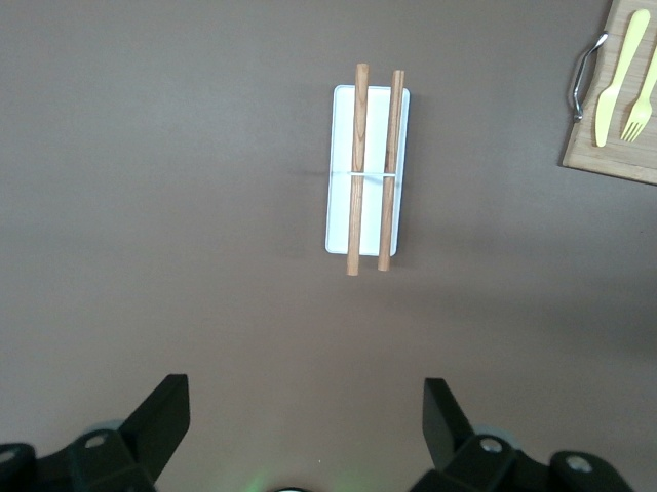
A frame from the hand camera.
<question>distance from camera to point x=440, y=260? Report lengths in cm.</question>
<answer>60.5 cm</answer>
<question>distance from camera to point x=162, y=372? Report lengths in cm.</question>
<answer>65.8 cm</answer>
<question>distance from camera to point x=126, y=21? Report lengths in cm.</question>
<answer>55.5 cm</answer>
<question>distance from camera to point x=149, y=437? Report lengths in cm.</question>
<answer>12.0 cm</answer>
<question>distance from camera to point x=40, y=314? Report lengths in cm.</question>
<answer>64.5 cm</answer>
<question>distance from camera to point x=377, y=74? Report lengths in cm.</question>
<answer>55.7 cm</answer>
